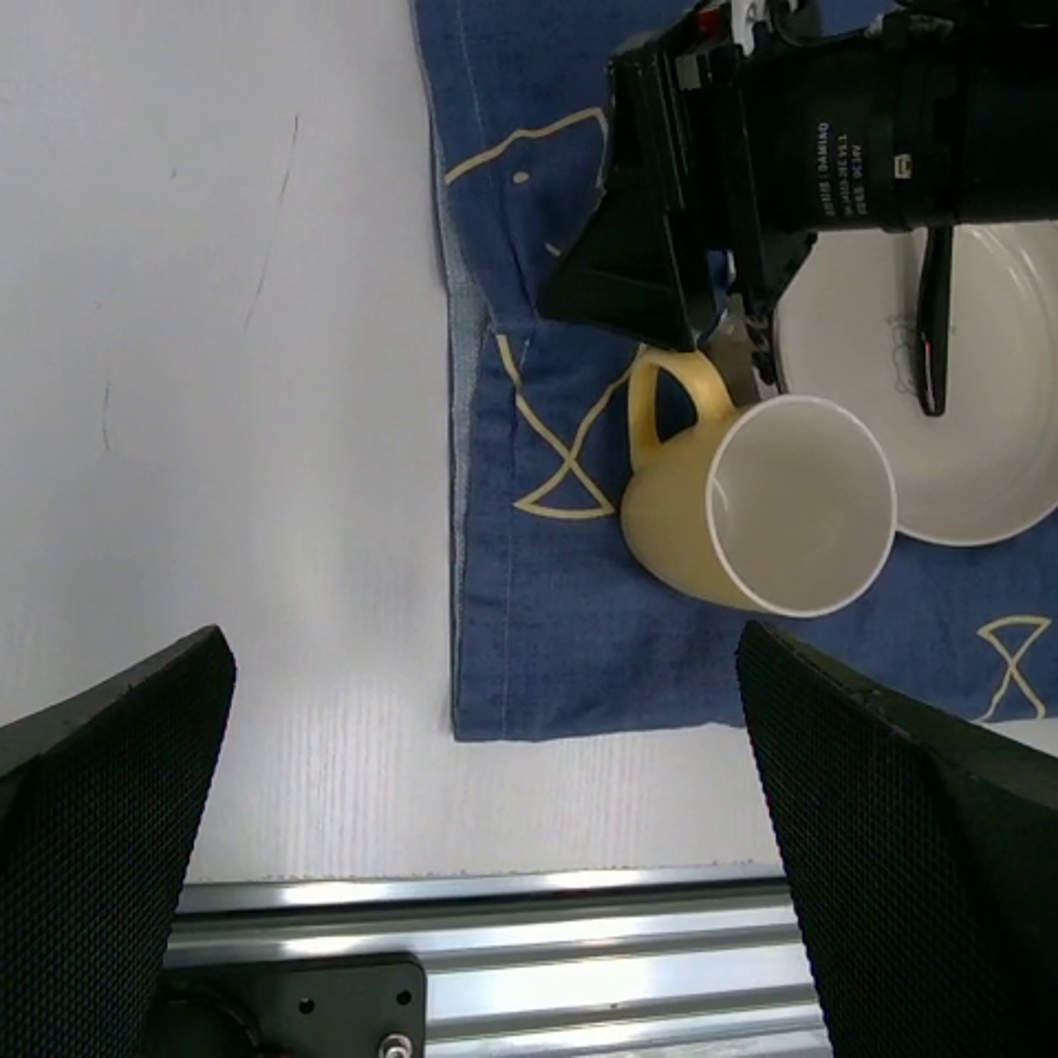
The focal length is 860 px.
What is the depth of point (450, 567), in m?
0.379
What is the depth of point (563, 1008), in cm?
38.4
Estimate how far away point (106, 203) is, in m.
0.349
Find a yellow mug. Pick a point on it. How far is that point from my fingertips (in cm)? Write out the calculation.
Where the fingertips would meet: pixel (479, 636), depth ≈ 14.9 cm
Yellow mug: pixel (761, 512), depth ≈ 36.4 cm
Forward = object depth - fingertip depth = 36.4 - 14.9 = 21.5 cm
Right of the fingertips ≈ 11.8 cm
Down from the fingertips ≈ -2.7 cm
Total distance = sqrt(forward^2 + right^2 + down^2) = sqrt(21.5^2 + 11.8^2 + (-2.7)^2) = 24.7 cm
